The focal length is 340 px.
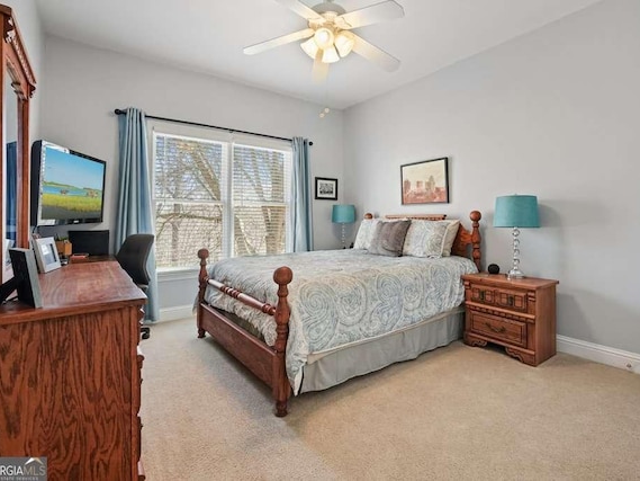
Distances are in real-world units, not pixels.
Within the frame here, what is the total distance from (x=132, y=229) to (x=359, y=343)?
8.97 feet

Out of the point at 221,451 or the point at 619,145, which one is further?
the point at 619,145

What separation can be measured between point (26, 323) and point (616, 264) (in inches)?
143

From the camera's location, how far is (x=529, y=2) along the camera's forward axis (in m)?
2.67

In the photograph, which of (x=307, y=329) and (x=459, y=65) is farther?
(x=459, y=65)

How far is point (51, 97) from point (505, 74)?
4460 millimetres

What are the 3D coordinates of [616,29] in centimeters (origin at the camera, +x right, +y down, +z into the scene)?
(236, -167, 258)

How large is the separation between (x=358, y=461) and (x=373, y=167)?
3964mm

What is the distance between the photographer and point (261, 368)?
2286mm

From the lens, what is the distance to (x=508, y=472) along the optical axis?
5.00 feet

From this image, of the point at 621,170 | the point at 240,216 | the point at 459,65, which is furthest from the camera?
the point at 240,216

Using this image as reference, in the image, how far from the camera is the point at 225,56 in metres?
3.72

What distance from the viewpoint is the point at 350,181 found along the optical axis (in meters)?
5.35

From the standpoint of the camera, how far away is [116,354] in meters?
1.16

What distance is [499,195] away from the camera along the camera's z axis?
338cm

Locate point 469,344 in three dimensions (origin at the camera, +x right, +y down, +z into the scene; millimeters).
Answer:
(1416, 976, 3122)

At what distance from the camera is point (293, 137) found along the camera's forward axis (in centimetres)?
484

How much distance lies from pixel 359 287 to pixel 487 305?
1.38 m

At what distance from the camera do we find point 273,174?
477cm

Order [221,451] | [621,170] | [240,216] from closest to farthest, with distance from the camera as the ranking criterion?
[221,451], [621,170], [240,216]

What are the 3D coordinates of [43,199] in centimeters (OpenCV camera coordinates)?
(-208, -30, 265)

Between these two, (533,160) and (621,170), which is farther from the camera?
(533,160)

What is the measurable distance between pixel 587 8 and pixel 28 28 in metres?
4.37
